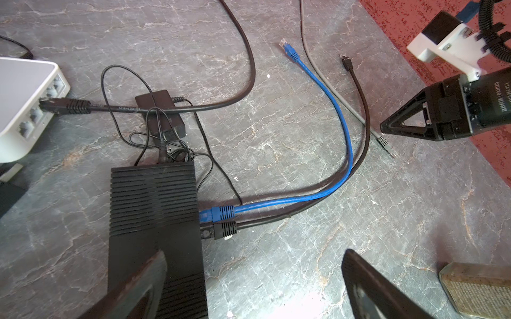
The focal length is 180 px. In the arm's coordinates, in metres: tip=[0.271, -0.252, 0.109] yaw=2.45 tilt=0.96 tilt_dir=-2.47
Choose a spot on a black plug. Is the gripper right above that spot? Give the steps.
Black plug: at (225, 230)
Spot straight below the gripper: (223, 259)
Error right in the image ≈ -0.003 m
Error up in the image ≈ 0.022 m
Image right, in the arm's axes = (cos(yaw), sin(yaw)) = (cos(2.45), sin(2.45)) = (-0.770, 0.638)
Image up, in the arm's axes = (-sin(yaw), cos(yaw)) = (-0.638, -0.770)
Move = error right × image right + error up × image up = -0.003 × (-0.770, 0.638) + 0.022 × (-0.638, -0.770) = (-0.012, -0.019) m
Goal = tip + move = (0.271, -0.252) + (-0.012, -0.019) = (0.259, -0.271) m
Distance to move = √((-0.012)² + (-0.019)²) = 0.022 m
Lined up (within 0.02 m)? 0.022 ≥ 0.02, so no
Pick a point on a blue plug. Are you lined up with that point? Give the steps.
Blue plug: at (218, 214)
Spot straight below the gripper: (223, 259)
Error right in the image ≈ -0.010 m
Error up in the image ≈ 0.036 m
Image right, in the arm's axes = (cos(yaw), sin(yaw)) = (cos(2.45), sin(2.45)) = (-0.770, 0.638)
Image up, in the arm's axes = (-sin(yaw), cos(yaw)) = (-0.638, -0.770)
Move = error right × image right + error up × image up = -0.010 × (-0.770, 0.638) + 0.036 × (-0.638, -0.770) = (-0.015, -0.034) m
Goal = tip + move = (0.271, -0.252) + (-0.015, -0.034) = (0.256, -0.286) m
Distance to move = √((-0.015)² + (-0.034)²) = 0.037 m
Lined up (within 0.02 m)? 0.037 ≥ 0.02, so no
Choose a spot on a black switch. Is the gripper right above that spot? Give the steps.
Black switch: at (154, 221)
Spot straight below the gripper: (223, 259)
Error right in the image ≈ -0.062 m
Error up in the image ≈ 0.026 m
Image right, in the arm's axes = (cos(yaw), sin(yaw)) = (cos(2.45), sin(2.45)) = (-0.770, 0.638)
Image up, in the arm's axes = (-sin(yaw), cos(yaw)) = (-0.638, -0.770)
Move = error right × image right + error up × image up = -0.062 × (-0.770, 0.638) + 0.026 × (-0.638, -0.770) = (0.031, -0.060) m
Goal = tip + move = (0.271, -0.252) + (0.031, -0.060) = (0.302, -0.312) m
Distance to move = √(0.031² + (-0.060)²) = 0.068 m
Lined up (within 0.02 m)? 0.068 ≥ 0.02, so no
